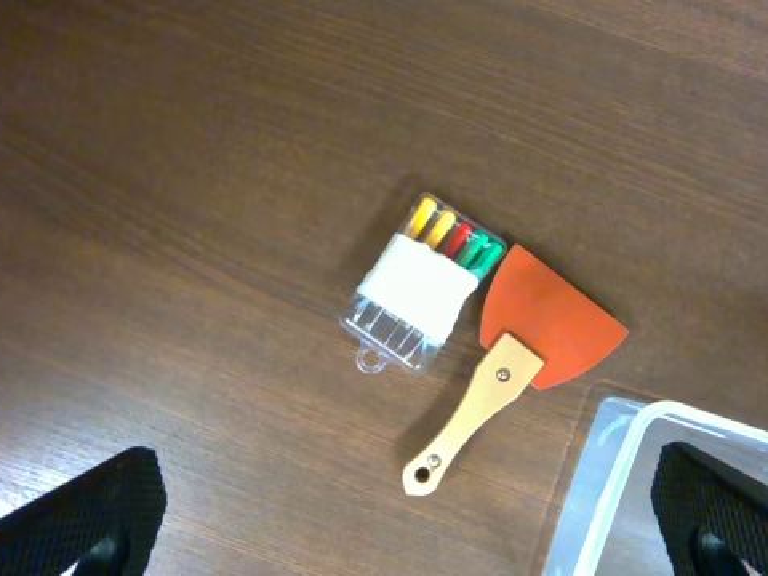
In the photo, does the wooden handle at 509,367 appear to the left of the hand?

No.

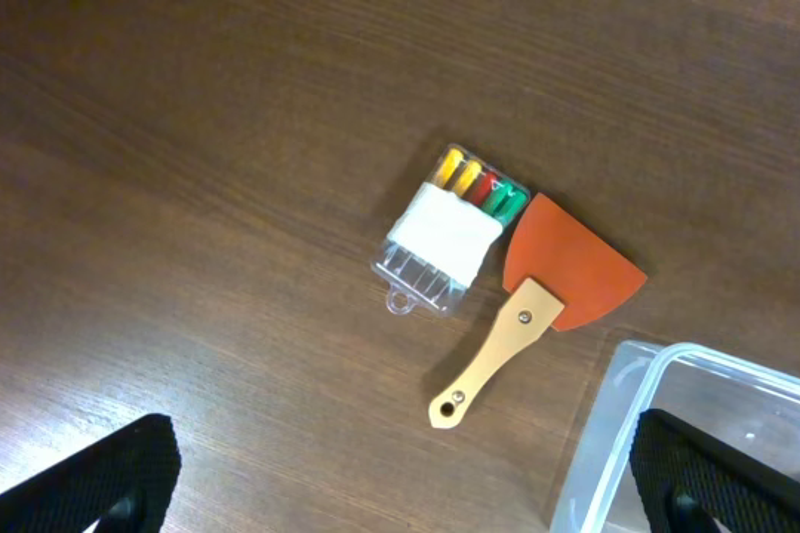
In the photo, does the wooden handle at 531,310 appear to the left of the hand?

No.

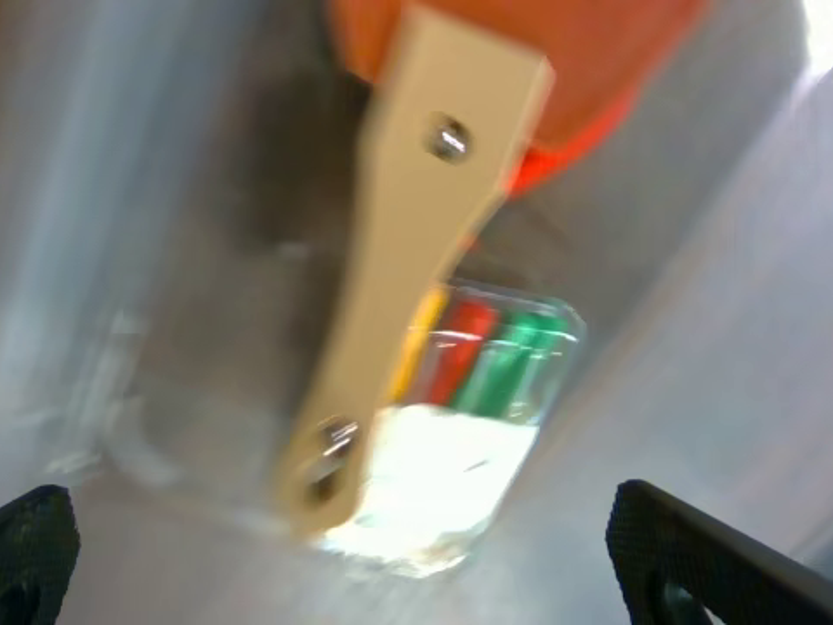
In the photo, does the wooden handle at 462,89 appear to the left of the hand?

No.

